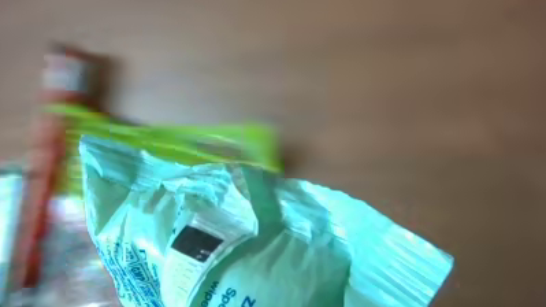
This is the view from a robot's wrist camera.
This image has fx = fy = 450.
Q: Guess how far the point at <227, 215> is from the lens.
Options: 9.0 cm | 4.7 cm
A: 9.0 cm
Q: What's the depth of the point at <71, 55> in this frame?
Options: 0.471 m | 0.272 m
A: 0.272 m
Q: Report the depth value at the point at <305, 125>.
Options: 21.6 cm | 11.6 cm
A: 21.6 cm
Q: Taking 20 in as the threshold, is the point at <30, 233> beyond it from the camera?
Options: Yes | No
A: No
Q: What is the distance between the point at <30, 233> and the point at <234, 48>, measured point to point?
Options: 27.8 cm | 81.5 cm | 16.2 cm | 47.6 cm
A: 16.2 cm
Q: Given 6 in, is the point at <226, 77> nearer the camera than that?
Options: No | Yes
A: No
